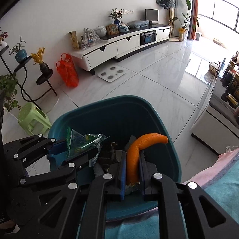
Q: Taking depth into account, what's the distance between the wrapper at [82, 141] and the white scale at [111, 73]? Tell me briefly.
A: Best guess: 1376 millimeters.
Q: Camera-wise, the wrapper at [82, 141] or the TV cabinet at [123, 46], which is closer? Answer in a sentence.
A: The wrapper is nearer the lens.
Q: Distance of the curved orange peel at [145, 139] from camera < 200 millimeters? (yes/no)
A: yes
